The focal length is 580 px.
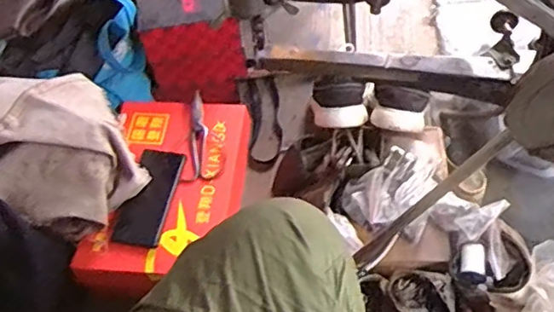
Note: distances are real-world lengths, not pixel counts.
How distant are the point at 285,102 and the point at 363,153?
222mm

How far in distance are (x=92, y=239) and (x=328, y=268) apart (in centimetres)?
42.6

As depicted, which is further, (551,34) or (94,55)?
(94,55)

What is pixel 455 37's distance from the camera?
1.091 m

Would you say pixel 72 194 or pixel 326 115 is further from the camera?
pixel 326 115

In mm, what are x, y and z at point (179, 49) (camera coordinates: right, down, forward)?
(-153, -167, 913)

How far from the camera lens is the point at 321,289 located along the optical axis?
0.467 m

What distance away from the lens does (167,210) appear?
82.7 cm

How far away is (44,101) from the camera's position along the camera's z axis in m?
0.767

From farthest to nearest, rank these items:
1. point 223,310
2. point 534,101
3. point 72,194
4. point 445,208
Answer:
point 445,208, point 72,194, point 534,101, point 223,310

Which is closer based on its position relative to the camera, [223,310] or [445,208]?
[223,310]

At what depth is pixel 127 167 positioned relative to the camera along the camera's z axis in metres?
0.799

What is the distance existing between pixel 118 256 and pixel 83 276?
0.182 feet

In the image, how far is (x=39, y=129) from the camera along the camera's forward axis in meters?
0.751

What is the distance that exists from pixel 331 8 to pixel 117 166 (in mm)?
586

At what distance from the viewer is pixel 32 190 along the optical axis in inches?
30.46

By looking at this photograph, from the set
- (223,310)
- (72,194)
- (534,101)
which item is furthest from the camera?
(72,194)

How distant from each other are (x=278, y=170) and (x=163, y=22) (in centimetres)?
29.7

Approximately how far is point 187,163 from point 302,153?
178 mm

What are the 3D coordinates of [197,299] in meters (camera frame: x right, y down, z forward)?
(-0.064, 0.115, 0.467)

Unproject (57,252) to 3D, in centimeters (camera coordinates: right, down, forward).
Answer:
(-29.7, 13.1, 78.6)

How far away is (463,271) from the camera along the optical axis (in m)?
0.796

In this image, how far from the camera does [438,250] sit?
2.744ft
